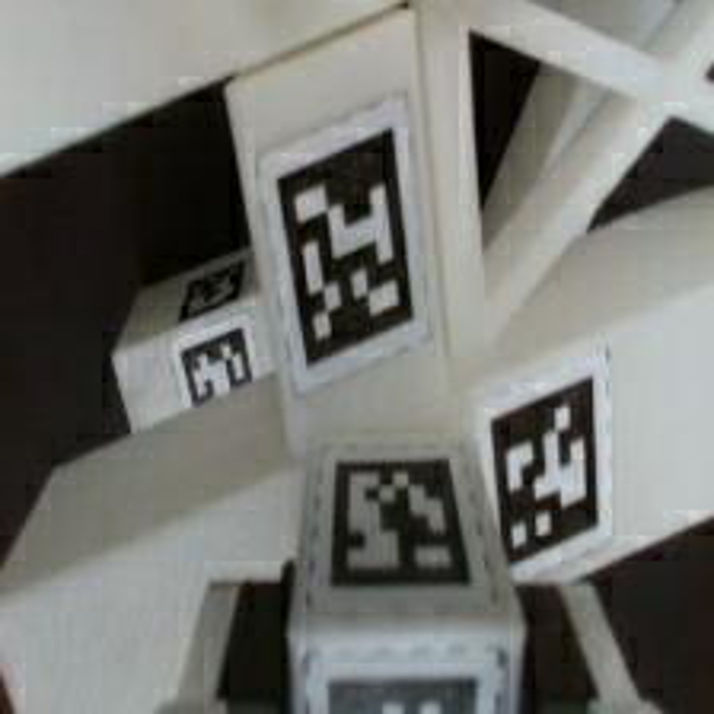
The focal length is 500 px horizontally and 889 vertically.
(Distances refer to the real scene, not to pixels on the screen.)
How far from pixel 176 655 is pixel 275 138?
59 millimetres

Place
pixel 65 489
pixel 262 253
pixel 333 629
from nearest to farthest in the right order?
pixel 333 629
pixel 262 253
pixel 65 489

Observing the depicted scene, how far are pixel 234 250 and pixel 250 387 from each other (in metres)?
0.07

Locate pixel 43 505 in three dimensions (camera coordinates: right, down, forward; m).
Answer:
(-0.071, 0.019, 0.112)

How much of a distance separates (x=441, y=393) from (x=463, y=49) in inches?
1.33

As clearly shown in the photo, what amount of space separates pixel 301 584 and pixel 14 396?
0.577 feet

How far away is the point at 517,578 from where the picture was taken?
102mm

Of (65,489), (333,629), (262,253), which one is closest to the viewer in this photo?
(333,629)

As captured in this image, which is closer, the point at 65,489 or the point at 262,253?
the point at 262,253

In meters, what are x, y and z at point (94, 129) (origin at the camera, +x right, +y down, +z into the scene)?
(-0.040, -0.019, 0.076)

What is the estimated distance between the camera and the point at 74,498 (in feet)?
0.36

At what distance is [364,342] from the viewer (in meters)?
0.09

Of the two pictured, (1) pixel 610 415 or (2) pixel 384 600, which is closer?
(2) pixel 384 600

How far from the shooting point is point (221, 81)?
17.0 centimetres

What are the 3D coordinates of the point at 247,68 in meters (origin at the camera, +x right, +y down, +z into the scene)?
(-0.017, -0.024, 0.076)

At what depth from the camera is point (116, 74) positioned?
0.07 metres

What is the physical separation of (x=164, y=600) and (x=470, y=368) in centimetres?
6.3

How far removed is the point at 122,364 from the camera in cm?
15.6

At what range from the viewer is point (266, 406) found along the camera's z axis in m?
0.11

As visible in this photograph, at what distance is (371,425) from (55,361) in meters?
0.15

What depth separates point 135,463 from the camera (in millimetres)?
112

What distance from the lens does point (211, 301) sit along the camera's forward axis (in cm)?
16.3

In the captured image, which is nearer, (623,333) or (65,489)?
(623,333)
